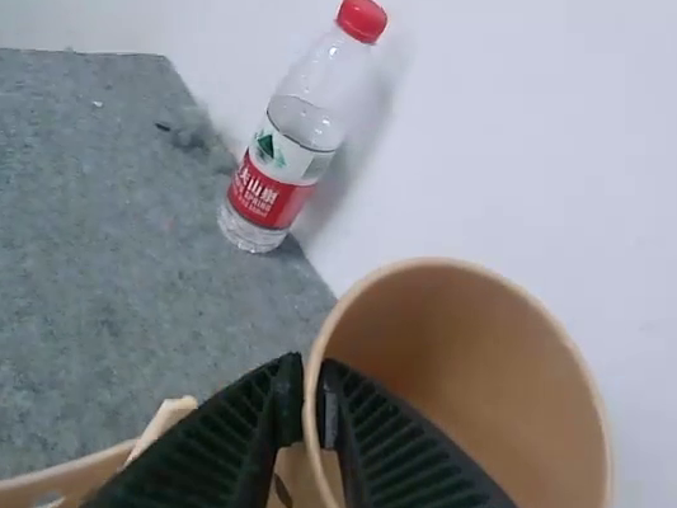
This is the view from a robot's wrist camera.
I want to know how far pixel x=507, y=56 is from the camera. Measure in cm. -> Around 35.8 centimetres.
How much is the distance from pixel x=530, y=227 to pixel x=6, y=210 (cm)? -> I'd say 33.6 centimetres.
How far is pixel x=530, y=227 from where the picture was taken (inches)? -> About 14.6 inches.
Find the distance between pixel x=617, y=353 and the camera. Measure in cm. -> It's about 35.4 centimetres away.
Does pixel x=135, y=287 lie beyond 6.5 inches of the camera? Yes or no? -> Yes.
